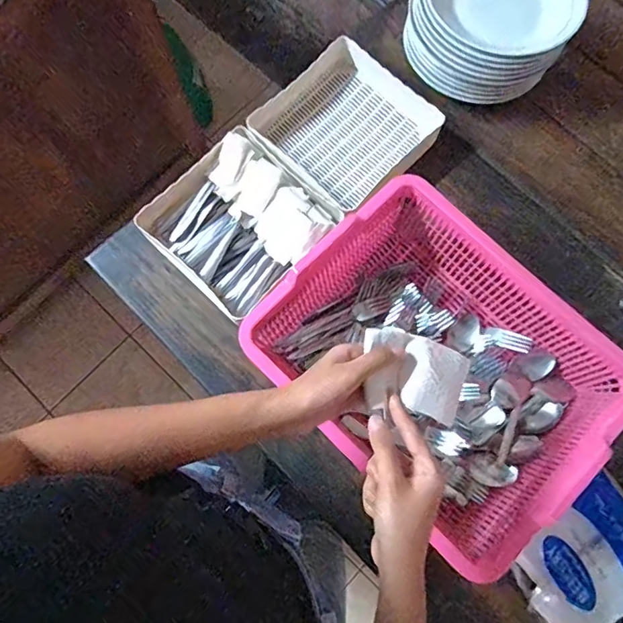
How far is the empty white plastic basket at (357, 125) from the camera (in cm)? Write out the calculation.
Edges: (300, 73), (401, 174)
Physical size: about 21.5 cm
Size in pixels = sqrt((401 - 300)^2 + (174 - 73)^2) = 143 px
Focal length: about 480 px
Distance from the camera = focal length * physical size / size in pixels = 480 * 21.5 / 143 = 72.2 cm
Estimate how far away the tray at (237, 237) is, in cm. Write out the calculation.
Edges: (293, 160), (182, 273)
Physical size: about 22.2 cm
Size in pixels = sqrt((293 - 182)^2 + (273 - 160)^2) = 158 px
Distance from the camera = focal length * physical size / size in pixels = 480 * 22.2 / 158 = 67.4 cm
